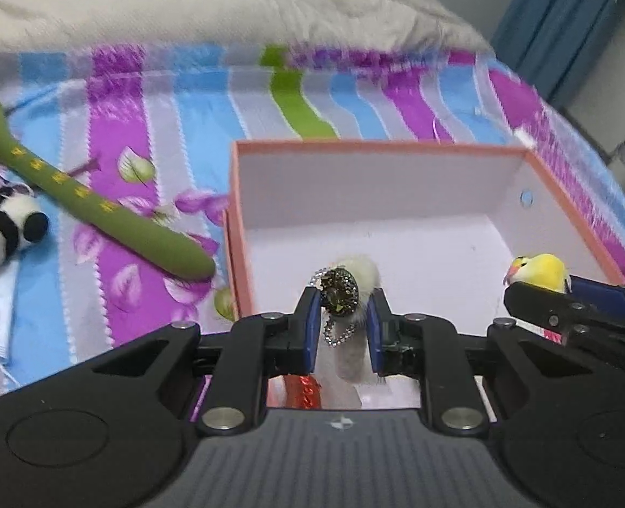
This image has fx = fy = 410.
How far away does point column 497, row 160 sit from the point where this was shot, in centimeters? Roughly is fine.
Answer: 41 centimeters.
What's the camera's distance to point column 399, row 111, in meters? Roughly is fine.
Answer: 0.58 meters.
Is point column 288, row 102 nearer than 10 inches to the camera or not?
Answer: Nope.
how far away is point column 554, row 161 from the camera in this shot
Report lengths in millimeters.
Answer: 594 millimeters.
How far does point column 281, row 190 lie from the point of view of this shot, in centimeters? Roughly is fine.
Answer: 37 centimeters.
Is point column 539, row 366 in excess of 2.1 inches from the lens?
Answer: Yep.
